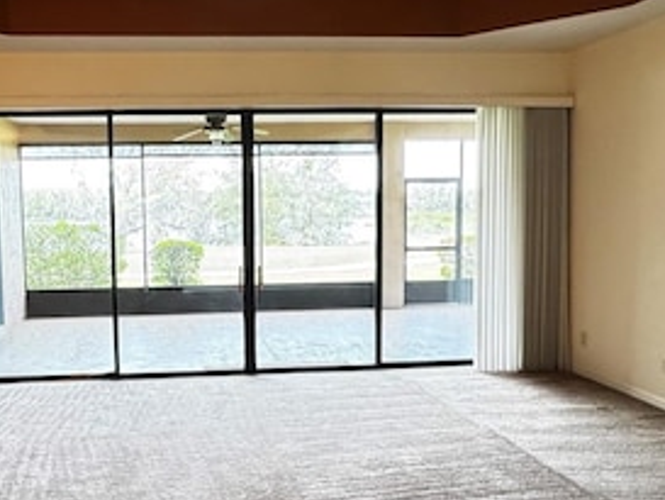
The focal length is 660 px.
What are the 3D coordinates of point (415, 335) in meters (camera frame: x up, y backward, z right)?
(-0.95, -7.59, 0.86)

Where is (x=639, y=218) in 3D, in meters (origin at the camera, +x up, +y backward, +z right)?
(0.22, -5.22, 2.15)

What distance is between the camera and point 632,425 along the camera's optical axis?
15.2 ft

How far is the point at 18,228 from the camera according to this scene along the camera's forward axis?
20.5 feet

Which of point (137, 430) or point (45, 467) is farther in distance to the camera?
point (137, 430)

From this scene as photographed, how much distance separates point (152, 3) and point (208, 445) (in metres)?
3.03

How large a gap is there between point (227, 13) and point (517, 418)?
3.44 meters

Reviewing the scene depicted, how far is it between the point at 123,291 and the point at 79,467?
4308 millimetres

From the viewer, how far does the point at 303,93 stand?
538 cm

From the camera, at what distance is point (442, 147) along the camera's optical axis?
9.08 m

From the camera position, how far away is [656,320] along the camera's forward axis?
509cm

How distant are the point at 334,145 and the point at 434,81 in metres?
2.50

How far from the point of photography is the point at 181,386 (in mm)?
5213

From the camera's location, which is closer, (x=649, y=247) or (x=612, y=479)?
(x=612, y=479)

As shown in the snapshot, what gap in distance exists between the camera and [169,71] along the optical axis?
5.13 metres

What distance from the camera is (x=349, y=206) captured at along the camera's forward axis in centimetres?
800

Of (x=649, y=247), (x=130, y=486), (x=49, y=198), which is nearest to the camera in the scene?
(x=130, y=486)

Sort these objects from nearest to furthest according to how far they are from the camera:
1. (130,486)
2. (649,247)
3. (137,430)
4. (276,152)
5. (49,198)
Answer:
(130,486)
(137,430)
(649,247)
(49,198)
(276,152)

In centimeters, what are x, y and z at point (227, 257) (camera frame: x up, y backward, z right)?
(-8, -717, -118)

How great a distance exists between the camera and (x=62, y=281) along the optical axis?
6709 millimetres

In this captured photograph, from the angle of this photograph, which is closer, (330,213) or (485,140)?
(485,140)

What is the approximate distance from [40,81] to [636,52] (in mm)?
4400

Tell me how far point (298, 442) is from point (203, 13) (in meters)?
3.01
